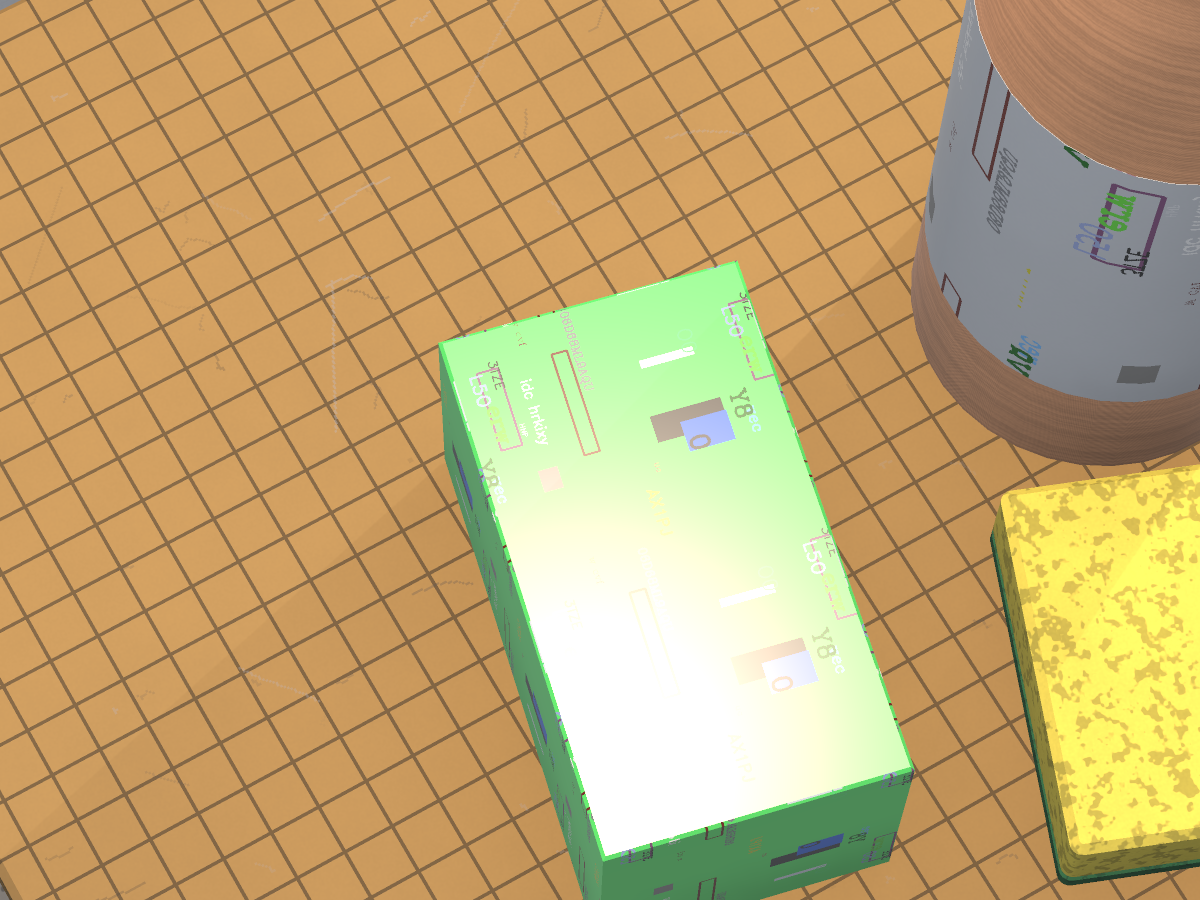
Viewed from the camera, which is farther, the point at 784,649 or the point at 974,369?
the point at 974,369

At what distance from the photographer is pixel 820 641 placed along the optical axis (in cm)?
89.2

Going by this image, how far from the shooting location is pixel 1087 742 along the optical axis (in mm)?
931

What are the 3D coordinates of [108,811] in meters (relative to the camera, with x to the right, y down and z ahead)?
(-0.111, 0.082, 0.951)

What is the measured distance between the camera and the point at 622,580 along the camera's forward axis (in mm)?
897

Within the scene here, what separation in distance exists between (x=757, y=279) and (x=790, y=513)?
0.368ft

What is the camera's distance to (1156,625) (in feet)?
3.087

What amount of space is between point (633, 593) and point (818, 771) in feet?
0.182

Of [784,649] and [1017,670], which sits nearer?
[784,649]

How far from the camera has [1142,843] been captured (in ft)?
3.031

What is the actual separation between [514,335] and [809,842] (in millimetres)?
128

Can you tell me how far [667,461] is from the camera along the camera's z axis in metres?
0.907

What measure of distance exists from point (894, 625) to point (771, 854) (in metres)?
0.081

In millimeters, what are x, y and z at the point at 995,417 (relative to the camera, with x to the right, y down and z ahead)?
(92, -8, 979)

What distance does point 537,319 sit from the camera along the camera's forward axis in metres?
0.919

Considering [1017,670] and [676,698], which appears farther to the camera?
[1017,670]

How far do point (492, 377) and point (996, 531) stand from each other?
130mm

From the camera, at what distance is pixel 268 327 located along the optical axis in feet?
3.264

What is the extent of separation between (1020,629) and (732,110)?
154 mm

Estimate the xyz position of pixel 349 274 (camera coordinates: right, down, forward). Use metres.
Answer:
(-0.060, -0.042, 1.000)

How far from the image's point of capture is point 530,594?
0.895 m
